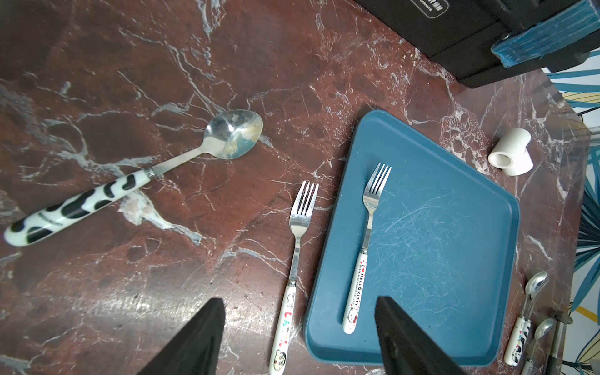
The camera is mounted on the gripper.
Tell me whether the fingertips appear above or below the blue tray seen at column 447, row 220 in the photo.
below
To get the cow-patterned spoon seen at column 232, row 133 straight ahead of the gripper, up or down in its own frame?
up
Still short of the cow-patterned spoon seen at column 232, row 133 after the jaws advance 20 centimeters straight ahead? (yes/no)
no
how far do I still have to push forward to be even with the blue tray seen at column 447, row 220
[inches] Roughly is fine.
7
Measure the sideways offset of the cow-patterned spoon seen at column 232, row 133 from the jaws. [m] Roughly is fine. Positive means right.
-0.05
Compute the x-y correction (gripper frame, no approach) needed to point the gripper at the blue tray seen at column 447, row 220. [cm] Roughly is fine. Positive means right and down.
(21, 9)
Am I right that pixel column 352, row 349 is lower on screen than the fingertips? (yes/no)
yes
